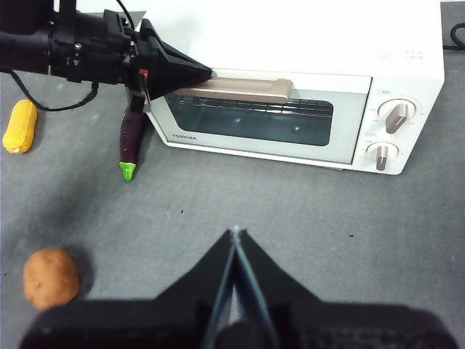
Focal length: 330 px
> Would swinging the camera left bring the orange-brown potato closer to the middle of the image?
Yes
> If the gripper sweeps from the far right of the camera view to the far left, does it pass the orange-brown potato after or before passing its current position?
After
